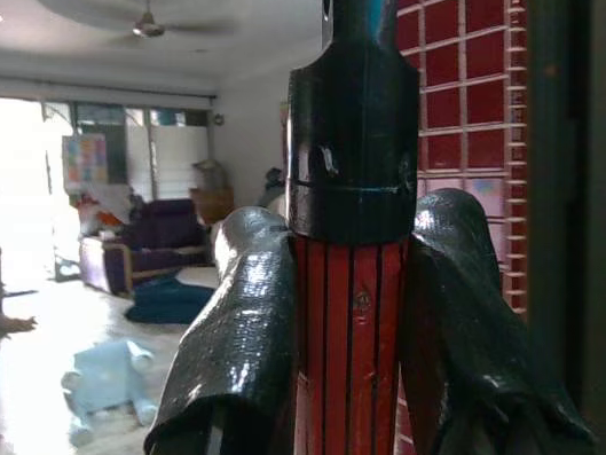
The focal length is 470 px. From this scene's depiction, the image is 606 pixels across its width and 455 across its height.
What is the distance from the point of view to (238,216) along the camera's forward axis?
0.116m

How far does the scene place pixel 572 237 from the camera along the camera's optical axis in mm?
549

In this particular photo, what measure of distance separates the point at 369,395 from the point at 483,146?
489 millimetres

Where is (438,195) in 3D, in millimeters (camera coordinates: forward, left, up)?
(117, -34, 8)

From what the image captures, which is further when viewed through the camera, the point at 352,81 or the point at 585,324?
the point at 585,324

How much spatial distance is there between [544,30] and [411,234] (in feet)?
1.745

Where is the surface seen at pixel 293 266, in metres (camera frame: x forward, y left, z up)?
(0.081, 0.002, -0.007)

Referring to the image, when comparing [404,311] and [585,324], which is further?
[585,324]

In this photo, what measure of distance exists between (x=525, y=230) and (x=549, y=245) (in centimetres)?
4.8

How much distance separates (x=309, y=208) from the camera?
78 millimetres

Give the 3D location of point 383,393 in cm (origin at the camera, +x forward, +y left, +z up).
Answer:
(8.6, -1.5, -3.0)

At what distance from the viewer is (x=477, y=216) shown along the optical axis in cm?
10.7

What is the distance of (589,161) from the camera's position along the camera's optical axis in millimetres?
534

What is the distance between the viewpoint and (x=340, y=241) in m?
0.076

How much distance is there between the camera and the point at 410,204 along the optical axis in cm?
7.8

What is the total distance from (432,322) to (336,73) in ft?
0.131

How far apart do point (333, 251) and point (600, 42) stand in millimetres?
591

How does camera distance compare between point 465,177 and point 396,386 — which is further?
point 465,177

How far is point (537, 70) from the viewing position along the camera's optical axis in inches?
19.75

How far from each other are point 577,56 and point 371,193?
572 millimetres

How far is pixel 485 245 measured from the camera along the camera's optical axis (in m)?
0.093
